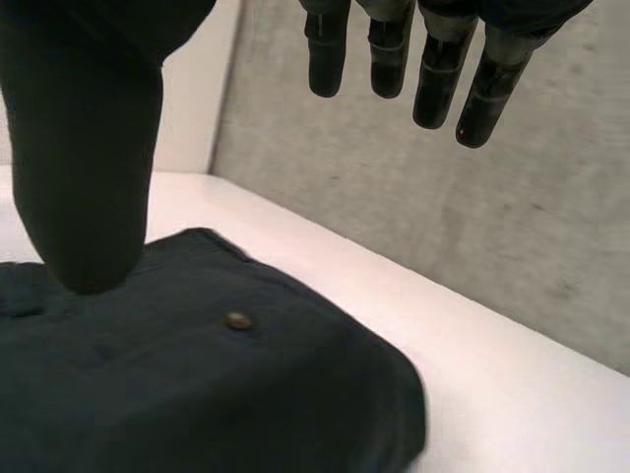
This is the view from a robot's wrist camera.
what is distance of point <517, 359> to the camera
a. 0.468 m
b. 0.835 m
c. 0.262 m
a.
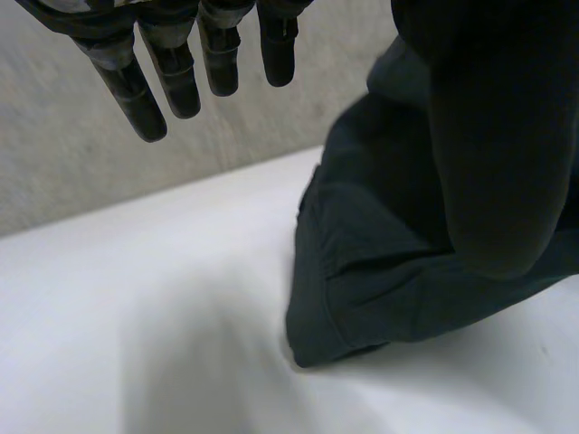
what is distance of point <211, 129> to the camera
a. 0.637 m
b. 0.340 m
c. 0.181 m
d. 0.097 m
a.
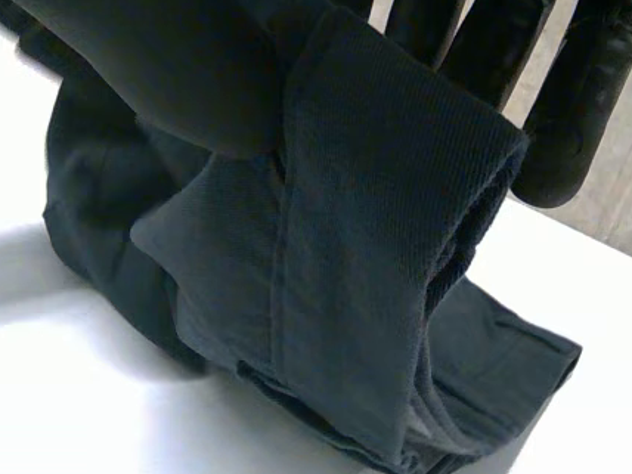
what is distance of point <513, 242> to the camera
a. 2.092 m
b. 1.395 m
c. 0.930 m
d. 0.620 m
d.
